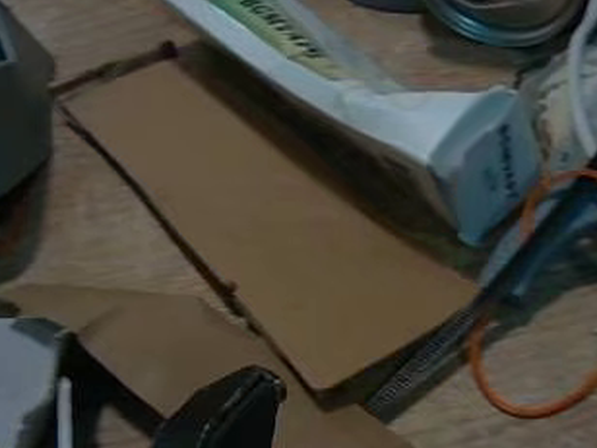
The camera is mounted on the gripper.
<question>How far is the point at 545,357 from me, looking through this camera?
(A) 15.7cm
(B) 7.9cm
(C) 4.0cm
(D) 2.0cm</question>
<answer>A</answer>
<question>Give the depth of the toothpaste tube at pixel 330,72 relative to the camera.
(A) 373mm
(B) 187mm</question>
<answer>B</answer>
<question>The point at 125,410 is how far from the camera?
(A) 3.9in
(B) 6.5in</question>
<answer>B</answer>
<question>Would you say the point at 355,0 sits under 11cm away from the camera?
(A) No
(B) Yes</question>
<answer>A</answer>
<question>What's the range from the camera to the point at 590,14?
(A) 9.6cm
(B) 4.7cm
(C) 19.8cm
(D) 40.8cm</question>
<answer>C</answer>
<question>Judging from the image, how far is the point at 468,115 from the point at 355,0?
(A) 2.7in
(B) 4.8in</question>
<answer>B</answer>
